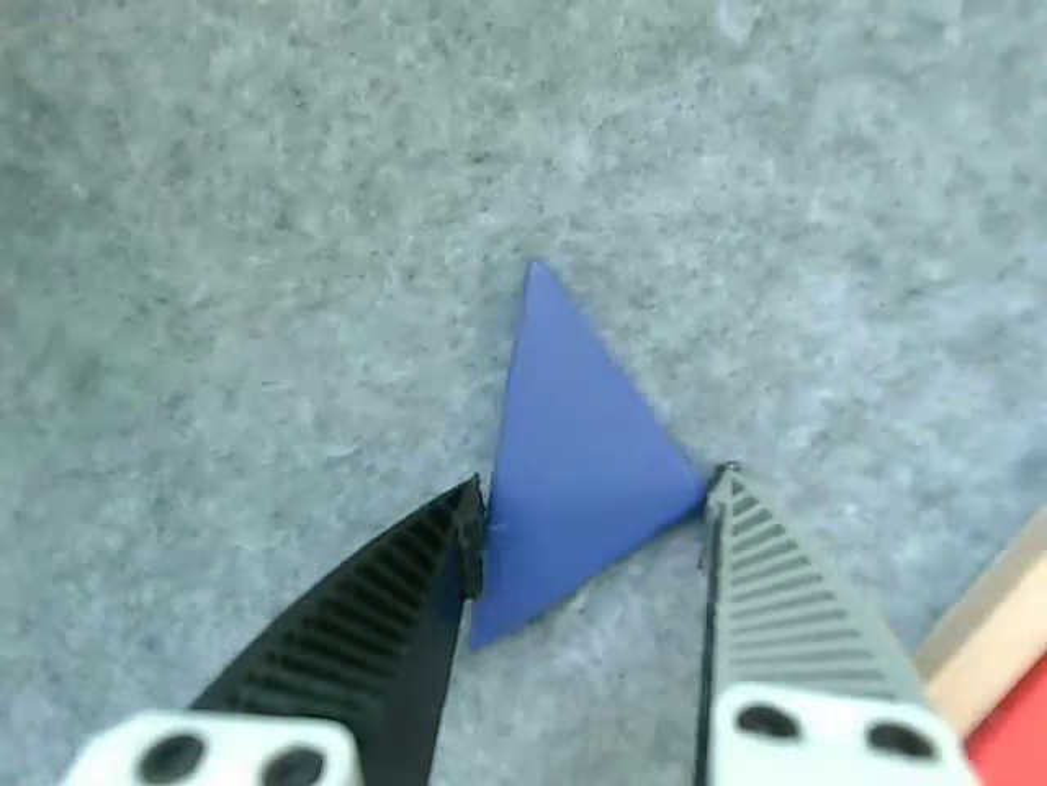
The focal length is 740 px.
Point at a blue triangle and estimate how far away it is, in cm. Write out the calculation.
Location: (591, 478)
Endpoints: (497, 453), (703, 485)
Size in pixels = sqrt((703 - 497)**2 + (485 - 453)**2) = 208 px
Physical size ~ 3.4 cm
Depth = focal length * physical size / size in pixels = 740 * 3.4 / 208 = 12.1 cm
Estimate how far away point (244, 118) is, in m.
0.13
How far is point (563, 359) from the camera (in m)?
0.12
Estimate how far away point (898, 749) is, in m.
0.07
